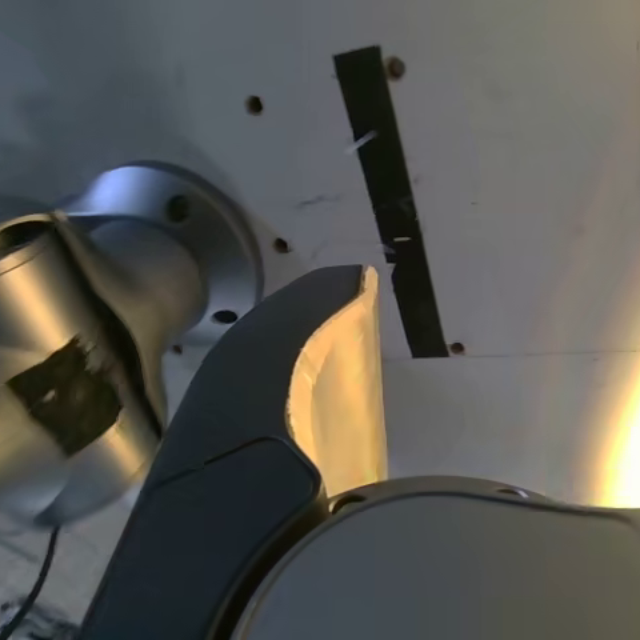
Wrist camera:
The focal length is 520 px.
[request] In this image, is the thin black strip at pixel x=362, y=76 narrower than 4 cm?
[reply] yes
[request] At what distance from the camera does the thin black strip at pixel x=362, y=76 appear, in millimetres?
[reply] Approximately 209 mm.
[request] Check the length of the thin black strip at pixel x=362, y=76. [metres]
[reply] Best guess, 0.149 m.
